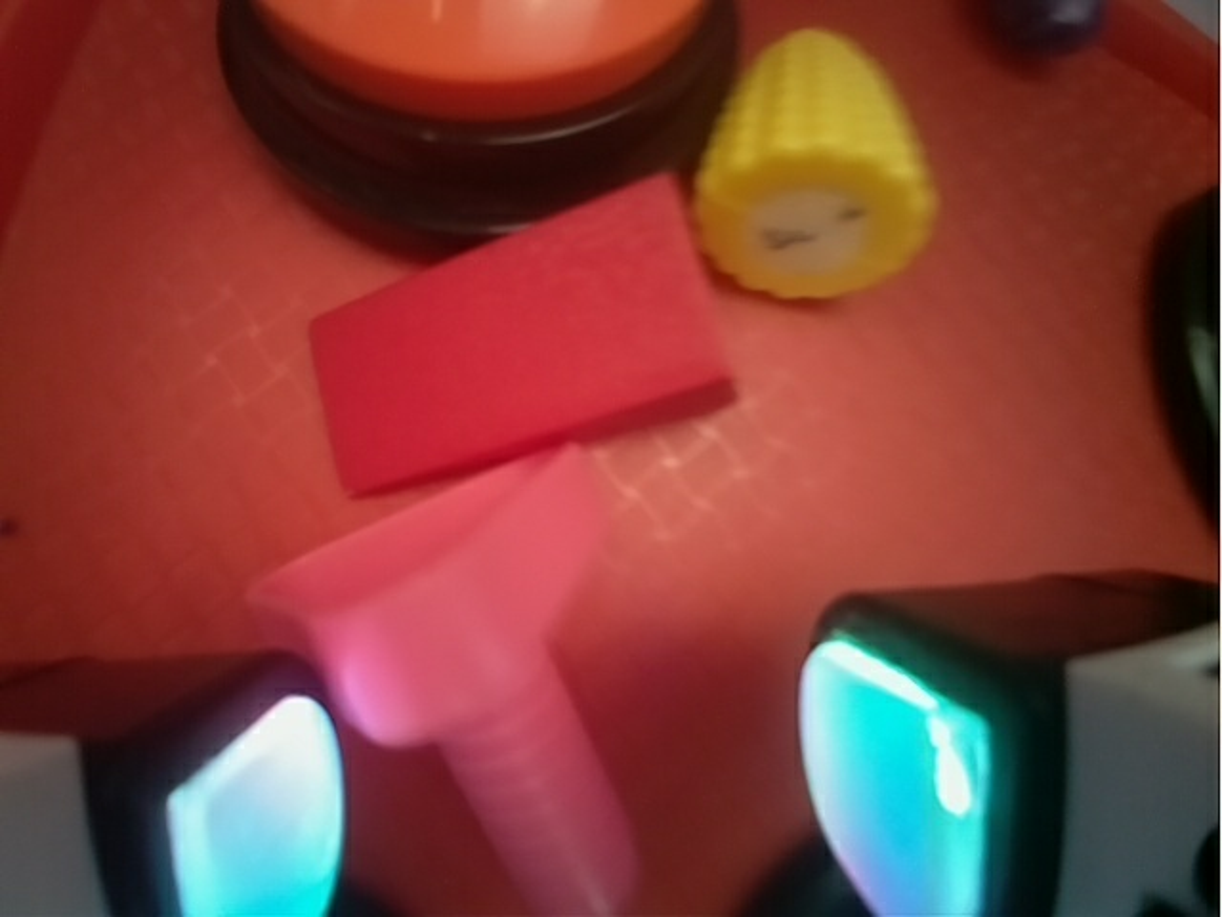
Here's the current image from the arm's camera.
required jaw opening for the small yellow toy corn cob: 3.3 cm
the red wedge-shaped block measured length: 5.8 cm
the red wedge-shaped block z-depth: 8.8 cm
the small yellow toy corn cob distance from viewpoint: 8.1 cm
the red wedge-shaped block real width: 3.0 cm
